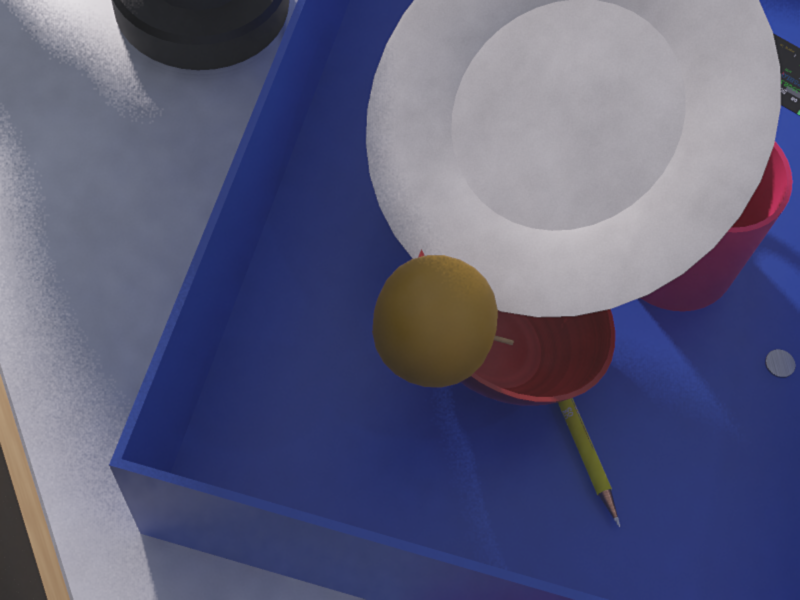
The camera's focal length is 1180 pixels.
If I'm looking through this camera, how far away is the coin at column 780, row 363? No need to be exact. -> 74cm.
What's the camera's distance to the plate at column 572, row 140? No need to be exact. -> 66cm.
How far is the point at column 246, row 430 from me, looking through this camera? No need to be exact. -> 69cm.
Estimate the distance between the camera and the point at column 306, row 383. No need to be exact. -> 71cm.
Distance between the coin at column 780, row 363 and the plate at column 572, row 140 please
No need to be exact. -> 20cm.
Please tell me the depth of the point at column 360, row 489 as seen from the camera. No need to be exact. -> 68cm.
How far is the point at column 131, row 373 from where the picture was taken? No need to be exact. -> 71cm.
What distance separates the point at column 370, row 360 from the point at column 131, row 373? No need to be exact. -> 14cm.
